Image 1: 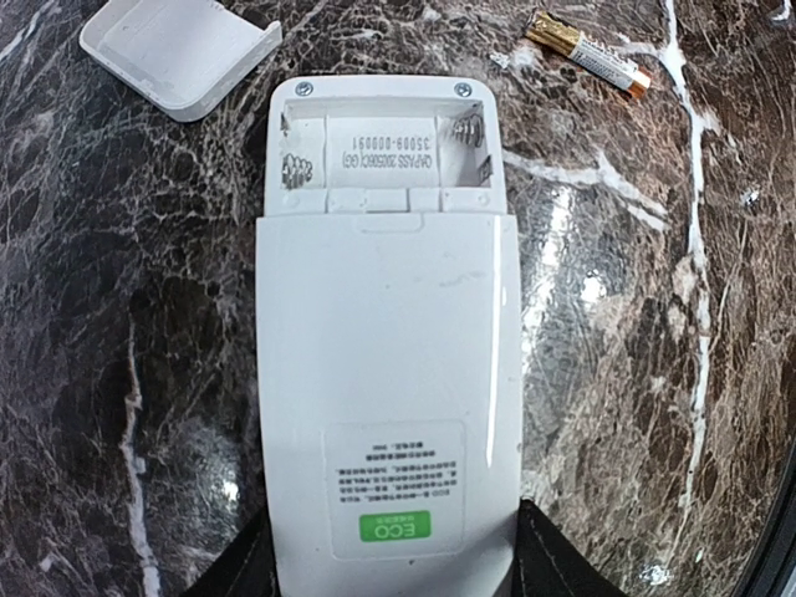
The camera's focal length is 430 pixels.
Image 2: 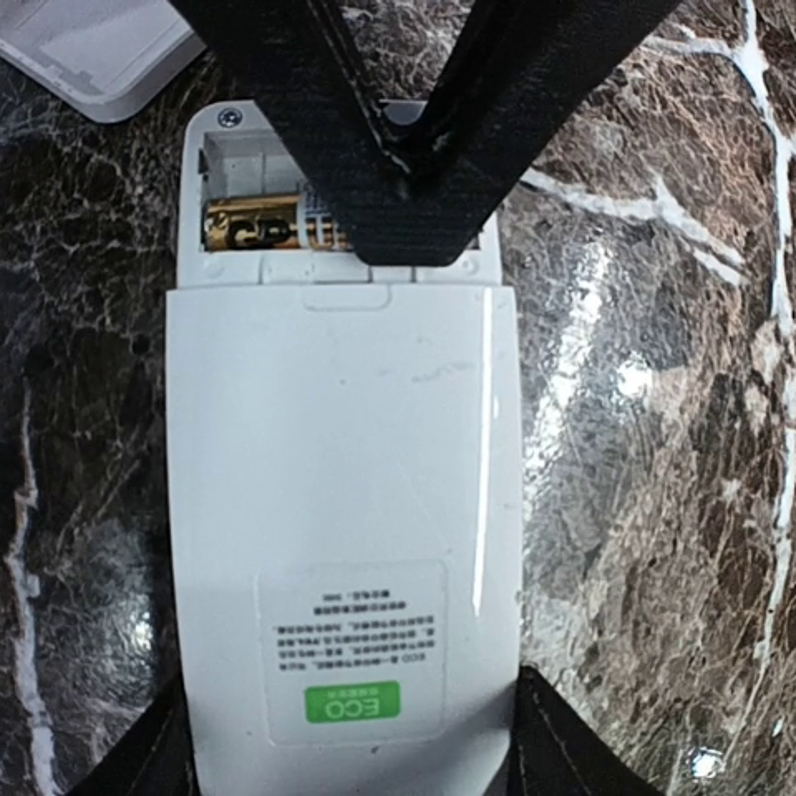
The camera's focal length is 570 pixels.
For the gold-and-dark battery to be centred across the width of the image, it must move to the right.
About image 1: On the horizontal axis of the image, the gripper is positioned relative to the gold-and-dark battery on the left.
